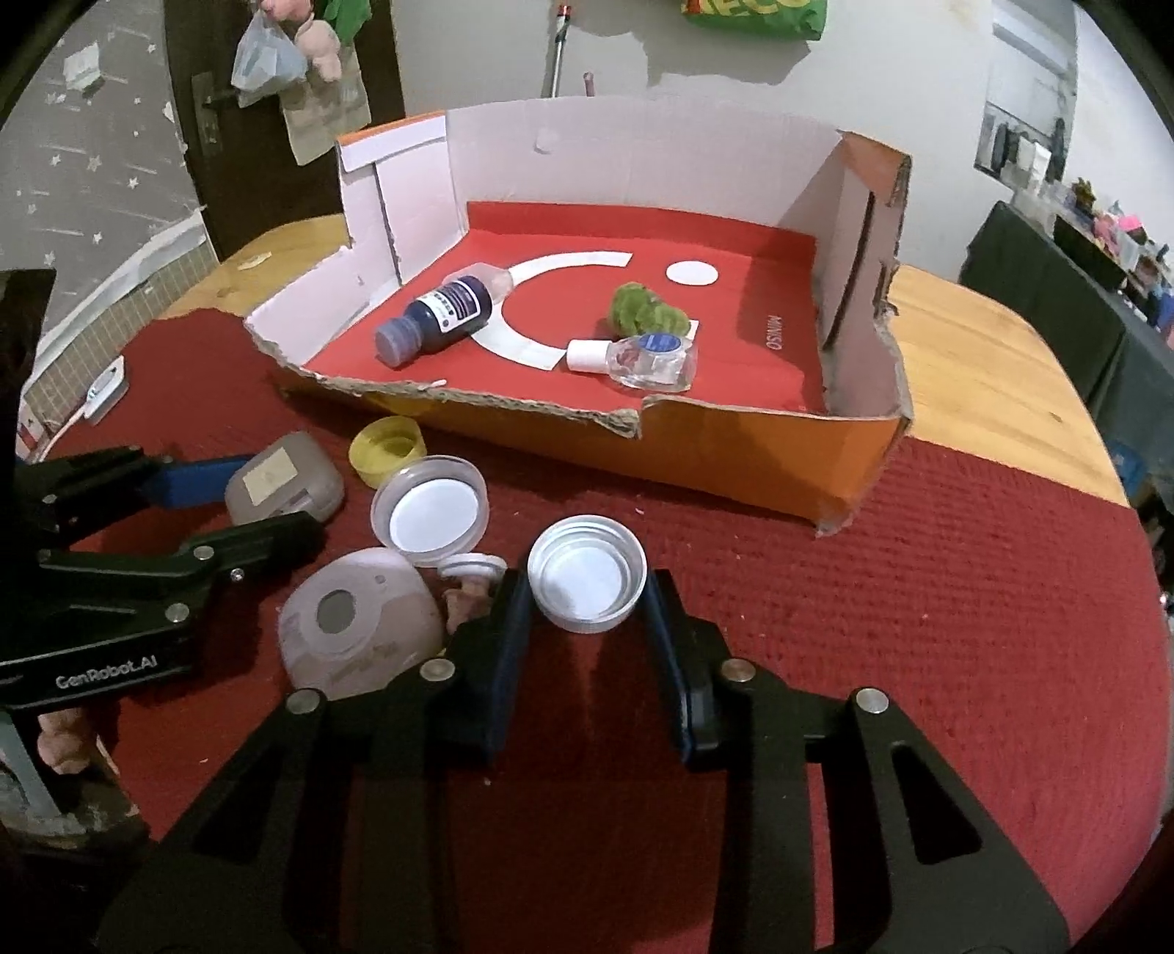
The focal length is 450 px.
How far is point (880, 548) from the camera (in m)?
0.136
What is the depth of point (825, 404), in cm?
17.1
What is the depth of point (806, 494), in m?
0.130
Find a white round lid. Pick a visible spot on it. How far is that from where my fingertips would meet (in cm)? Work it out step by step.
Where the fingertips would meet: at (587, 593), depth ≈ 12.9 cm
White round lid: at (588, 584), depth ≈ 12.0 cm
Forward = object depth − fingertip depth = 12.0 − 12.9 = -0.9 cm
Right of the fingertips ≈ 0.0 cm
Down from the fingertips ≈ -0.5 cm
Distance = √(forward² + right² + down²) = √((-0.9)² + 0.0² + (-0.5)²) = 1.0 cm
